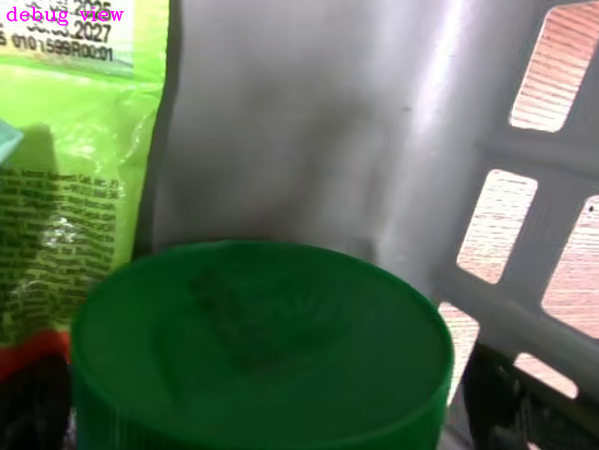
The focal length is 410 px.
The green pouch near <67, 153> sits 6.4 cm from the gripper's fingertips.
